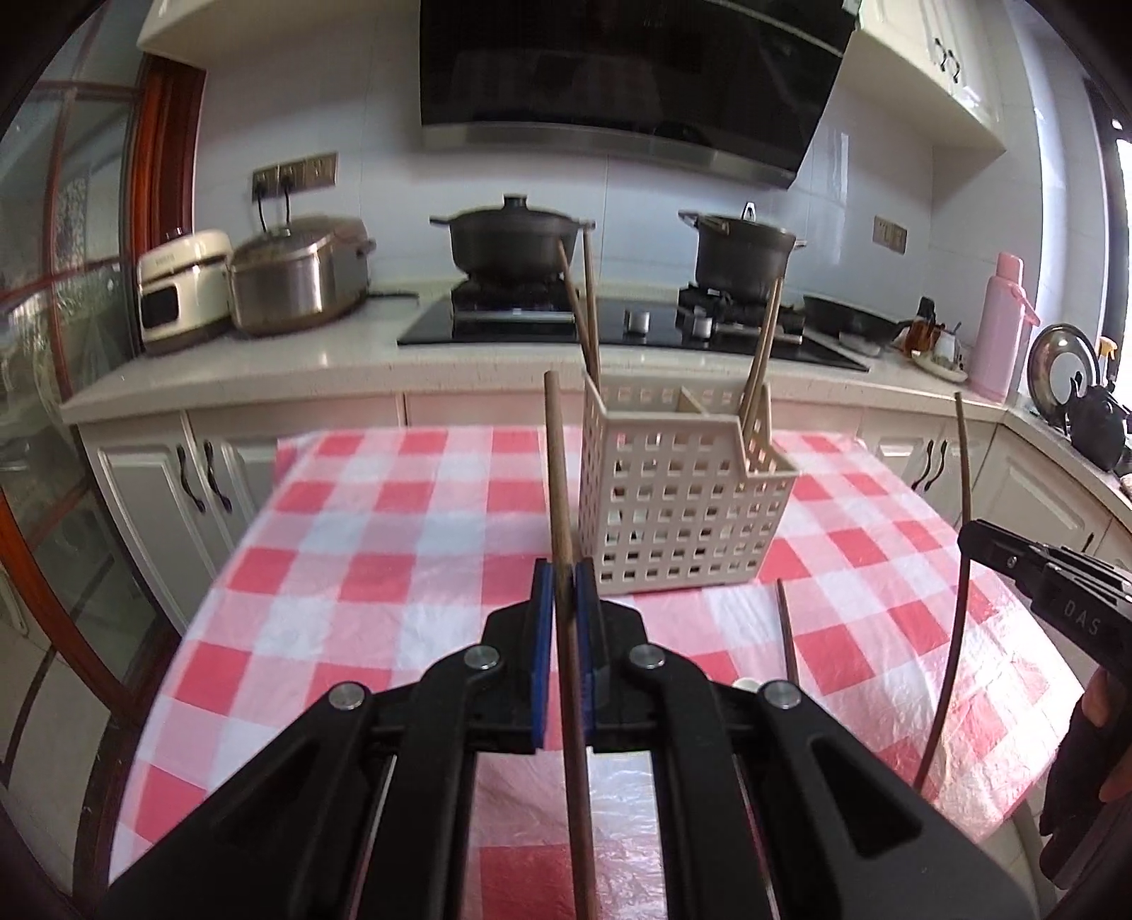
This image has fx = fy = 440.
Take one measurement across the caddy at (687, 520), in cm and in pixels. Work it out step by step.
Physical span ≈ 14.2 cm
Opposite edges: (686, 589), (690, 399)
Apparent span = sqrt((690 - 686)^2 + (589 - 399)^2) = 190 px
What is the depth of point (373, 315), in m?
0.761
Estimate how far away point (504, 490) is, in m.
0.436
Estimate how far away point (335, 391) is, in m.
0.493
